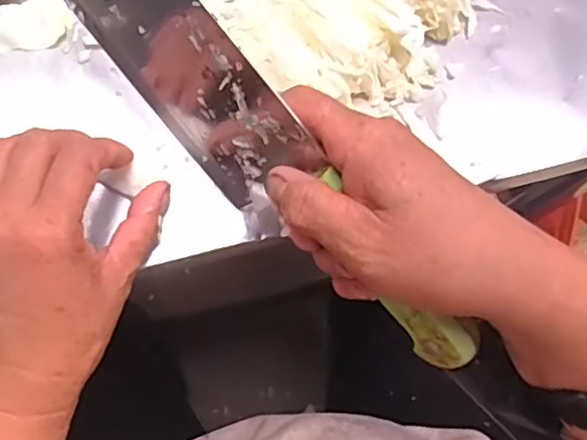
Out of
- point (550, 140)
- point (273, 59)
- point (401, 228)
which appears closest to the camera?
point (401, 228)

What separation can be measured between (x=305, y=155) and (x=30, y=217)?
0.402 feet

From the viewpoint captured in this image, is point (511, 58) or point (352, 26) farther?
point (511, 58)

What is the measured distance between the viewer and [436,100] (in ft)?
1.220

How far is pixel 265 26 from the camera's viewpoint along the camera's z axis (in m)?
0.345

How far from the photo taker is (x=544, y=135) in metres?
0.385

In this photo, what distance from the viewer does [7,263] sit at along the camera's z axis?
25.2 cm

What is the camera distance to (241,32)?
0.348m

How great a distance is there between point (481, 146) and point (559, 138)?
0.174 ft

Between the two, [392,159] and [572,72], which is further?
[572,72]

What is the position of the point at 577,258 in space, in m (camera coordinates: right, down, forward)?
(0.112, 0.014, 0.260)

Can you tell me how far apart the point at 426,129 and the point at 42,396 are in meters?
0.252

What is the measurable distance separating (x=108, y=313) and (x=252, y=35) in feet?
0.577

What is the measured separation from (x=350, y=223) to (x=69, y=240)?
0.120 m

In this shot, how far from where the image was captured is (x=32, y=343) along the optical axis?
26.1cm

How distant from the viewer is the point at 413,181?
0.792ft

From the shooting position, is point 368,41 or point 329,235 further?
point 368,41

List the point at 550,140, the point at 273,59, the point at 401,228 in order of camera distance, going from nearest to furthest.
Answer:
the point at 401,228
the point at 273,59
the point at 550,140

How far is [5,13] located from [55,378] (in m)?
0.222

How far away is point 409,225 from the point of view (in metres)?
0.240

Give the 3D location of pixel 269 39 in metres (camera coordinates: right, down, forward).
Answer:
(-0.014, -0.104, 0.343)

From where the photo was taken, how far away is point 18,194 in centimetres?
26.1

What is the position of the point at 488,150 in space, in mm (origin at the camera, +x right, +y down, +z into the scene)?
(114, -42, 370)
